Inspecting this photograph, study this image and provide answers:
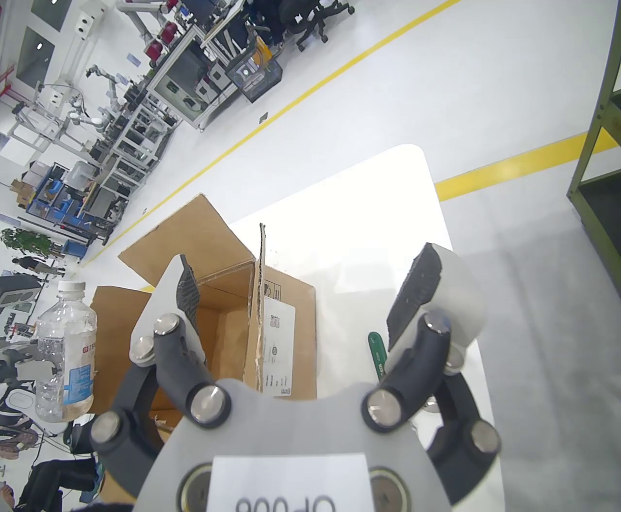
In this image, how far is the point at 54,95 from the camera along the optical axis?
401.4 centimetres

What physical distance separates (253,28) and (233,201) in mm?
2097

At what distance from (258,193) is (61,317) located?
5.417 ft

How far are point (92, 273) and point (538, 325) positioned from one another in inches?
237.35

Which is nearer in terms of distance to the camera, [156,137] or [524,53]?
[524,53]

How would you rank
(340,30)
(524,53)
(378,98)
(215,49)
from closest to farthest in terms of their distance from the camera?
(524,53) < (378,98) < (340,30) < (215,49)

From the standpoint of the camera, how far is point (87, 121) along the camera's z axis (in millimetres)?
3779

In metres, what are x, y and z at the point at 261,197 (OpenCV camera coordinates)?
(-0.306, -0.400, 1.819)

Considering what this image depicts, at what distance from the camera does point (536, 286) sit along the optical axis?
692mm

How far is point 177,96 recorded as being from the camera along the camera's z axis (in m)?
3.05

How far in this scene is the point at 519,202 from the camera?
79.7 cm

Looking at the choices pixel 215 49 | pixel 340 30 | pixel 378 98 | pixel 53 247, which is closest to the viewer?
pixel 378 98

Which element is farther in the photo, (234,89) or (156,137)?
(156,137)

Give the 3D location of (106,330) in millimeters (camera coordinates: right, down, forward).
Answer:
(-364, 154, 426)

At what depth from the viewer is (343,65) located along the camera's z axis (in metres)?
1.81

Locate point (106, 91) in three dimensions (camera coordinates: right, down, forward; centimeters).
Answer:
(-361.3, -295.3, 409.0)

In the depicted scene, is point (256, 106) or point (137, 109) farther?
point (137, 109)

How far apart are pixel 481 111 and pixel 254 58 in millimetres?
2277

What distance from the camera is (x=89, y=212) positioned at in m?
4.33

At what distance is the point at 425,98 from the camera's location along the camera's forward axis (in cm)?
121.9

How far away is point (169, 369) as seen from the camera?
0.227 feet

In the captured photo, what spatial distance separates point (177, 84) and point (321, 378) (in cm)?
382.5

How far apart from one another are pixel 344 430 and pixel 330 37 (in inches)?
117.08
